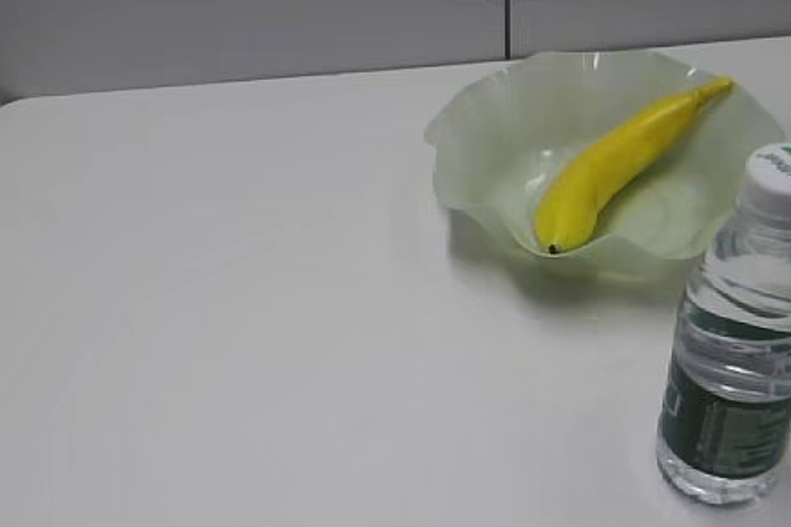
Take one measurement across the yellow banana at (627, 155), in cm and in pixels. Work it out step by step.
Physical size ≈ 3.4 cm
Edges: (604, 134), (644, 171)
Size in pixels = √((644 − 604)² + (171 − 134)²) = 54 px
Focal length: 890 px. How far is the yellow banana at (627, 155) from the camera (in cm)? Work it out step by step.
Distance = focal length × physical size ÷ size in pixels = 890 × 3.4 ÷ 54 = 56.0 cm
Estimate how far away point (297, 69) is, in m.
0.689
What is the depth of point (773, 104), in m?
0.654
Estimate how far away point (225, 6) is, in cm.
64.6
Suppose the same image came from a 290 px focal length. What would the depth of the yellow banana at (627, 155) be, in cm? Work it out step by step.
Distance = focal length × physical size ÷ size in pixels = 290 × 3.4 ÷ 54 = 18.3 cm
